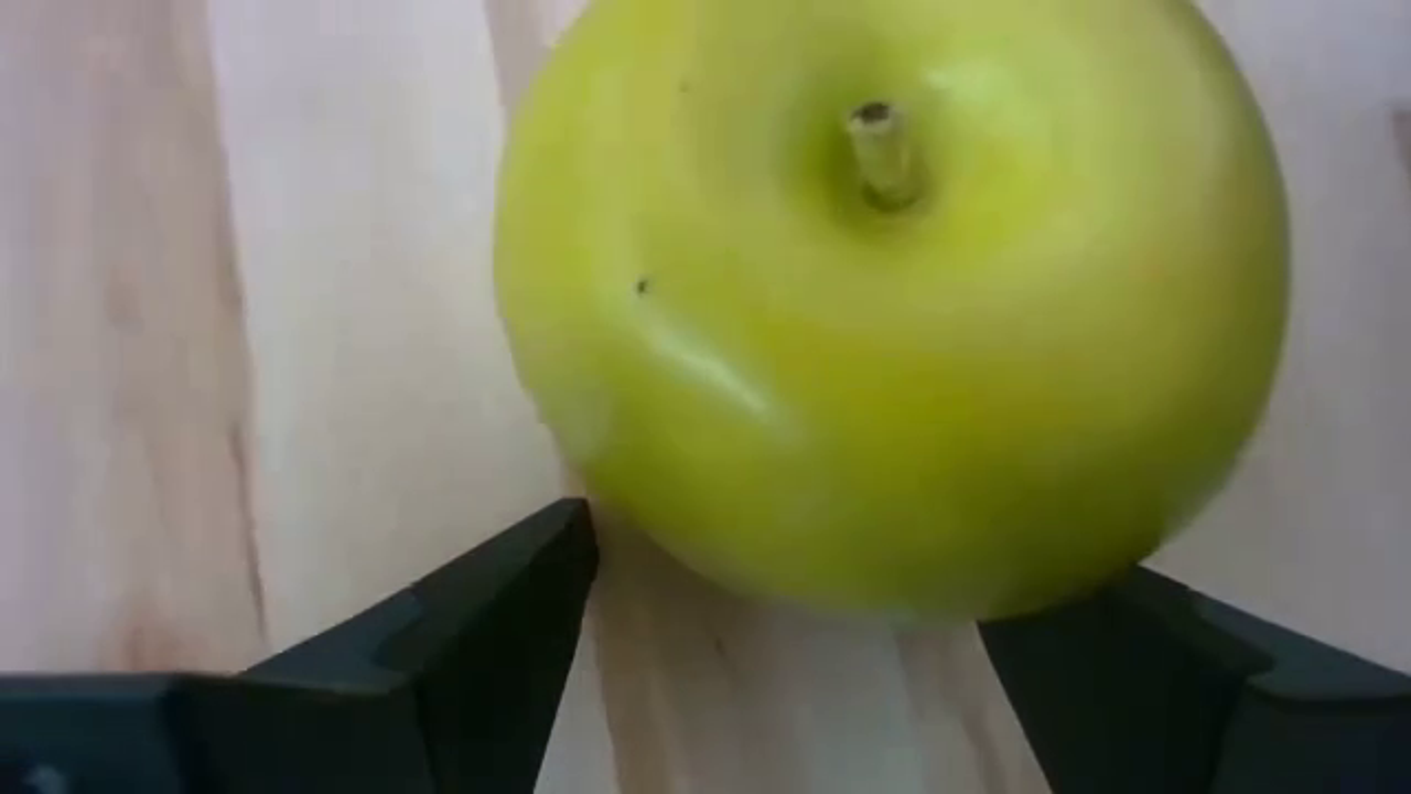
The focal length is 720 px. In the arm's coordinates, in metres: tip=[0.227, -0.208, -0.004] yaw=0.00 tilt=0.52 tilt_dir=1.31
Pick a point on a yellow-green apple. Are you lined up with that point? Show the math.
Yellow-green apple: at (896, 309)
Going straight down, the gripper lands at: (777, 528)
Gap right in the image ~ -0.003 m
Gap up in the image ~ 0.019 m
Image right, in the arm's axes = (cos(yaw), sin(yaw)) = (cos(0.00), sin(0.00)) = (1.000, 0.000)
Image up, in the arm's axes = (-sin(yaw), cos(yaw)) = (0.000, 1.000)
Move = gap right * image right + gap up * image up = -0.003 * (1.000, 0.000) + 0.019 * (0.000, 1.000) = (-0.003, 0.019) m
New position = tip + move = (0.227, -0.208) + (-0.003, 0.019) = (0.224, -0.189) m
Length of the move = sqrt((-0.003)**2 + 0.019**2) = 0.019 m
Lined up (within 0.02 m)? 0.019 < 0.02, so yes
